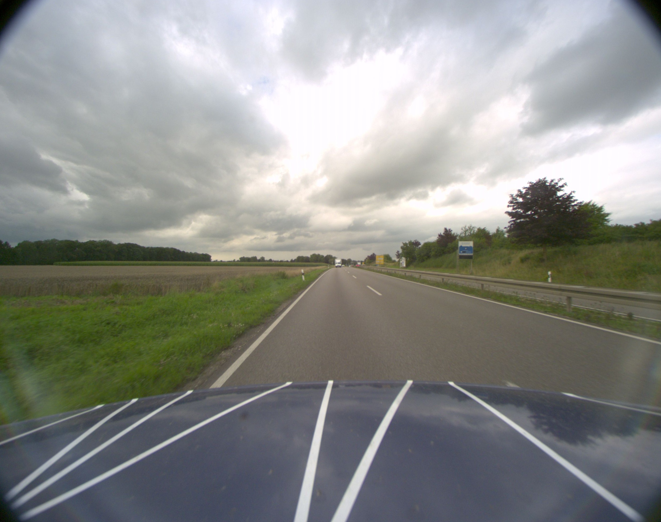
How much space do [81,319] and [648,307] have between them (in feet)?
45.3

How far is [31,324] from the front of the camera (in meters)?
5.55

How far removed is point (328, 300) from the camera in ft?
32.9

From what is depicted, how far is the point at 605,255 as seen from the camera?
67.6ft

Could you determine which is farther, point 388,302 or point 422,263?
point 422,263

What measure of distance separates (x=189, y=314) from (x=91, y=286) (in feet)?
24.0

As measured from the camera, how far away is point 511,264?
106ft

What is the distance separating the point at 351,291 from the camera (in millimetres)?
12897

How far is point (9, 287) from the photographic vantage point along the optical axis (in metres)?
10.5

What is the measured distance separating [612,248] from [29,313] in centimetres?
3825

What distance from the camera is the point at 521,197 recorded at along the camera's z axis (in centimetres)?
2709

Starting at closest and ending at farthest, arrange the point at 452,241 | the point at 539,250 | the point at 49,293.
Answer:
1. the point at 49,293
2. the point at 539,250
3. the point at 452,241

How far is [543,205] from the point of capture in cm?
2414

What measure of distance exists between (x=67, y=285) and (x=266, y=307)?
11355 mm

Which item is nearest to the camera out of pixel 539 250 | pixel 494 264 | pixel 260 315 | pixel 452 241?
pixel 260 315

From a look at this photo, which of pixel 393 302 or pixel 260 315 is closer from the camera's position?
pixel 260 315

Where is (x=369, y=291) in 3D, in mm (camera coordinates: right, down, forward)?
(2108, 1682, 12699)

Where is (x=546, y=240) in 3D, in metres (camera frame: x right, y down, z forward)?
(23.07, -2.20, 24.92)

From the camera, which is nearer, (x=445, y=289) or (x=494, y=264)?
(x=445, y=289)

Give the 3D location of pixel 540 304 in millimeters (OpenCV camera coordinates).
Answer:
(8059, 1669, 8931)

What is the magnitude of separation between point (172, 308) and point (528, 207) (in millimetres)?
33468

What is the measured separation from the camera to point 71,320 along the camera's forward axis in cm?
631

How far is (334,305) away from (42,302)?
38.1 ft
